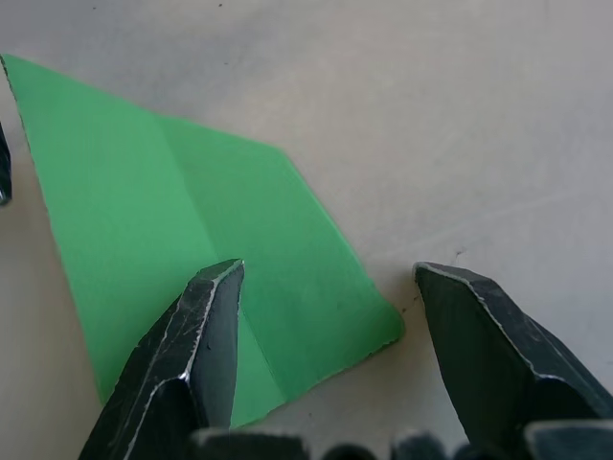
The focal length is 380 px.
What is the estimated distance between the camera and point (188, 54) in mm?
164

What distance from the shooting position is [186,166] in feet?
0.447

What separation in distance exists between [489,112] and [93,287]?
127 millimetres

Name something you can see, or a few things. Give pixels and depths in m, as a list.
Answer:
- paper (171, 220): 0.121 m

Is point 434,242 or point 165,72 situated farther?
point 165,72

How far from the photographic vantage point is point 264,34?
0.518 feet

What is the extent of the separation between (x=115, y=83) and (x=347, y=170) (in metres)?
0.115

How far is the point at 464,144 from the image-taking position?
0.117 meters

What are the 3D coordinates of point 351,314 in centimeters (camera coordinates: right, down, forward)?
(1.3, 2.5, 10.7)

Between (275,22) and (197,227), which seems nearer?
(197,227)

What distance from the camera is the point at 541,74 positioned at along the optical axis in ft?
0.390

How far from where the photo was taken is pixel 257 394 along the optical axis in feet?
0.315

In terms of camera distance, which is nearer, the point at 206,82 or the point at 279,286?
the point at 279,286

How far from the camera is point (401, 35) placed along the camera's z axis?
139 millimetres

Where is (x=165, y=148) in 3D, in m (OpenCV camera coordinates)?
(-0.052, -0.029, 0.137)

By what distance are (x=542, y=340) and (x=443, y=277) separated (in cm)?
3.0

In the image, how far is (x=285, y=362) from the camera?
0.334ft

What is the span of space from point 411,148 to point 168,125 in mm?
91
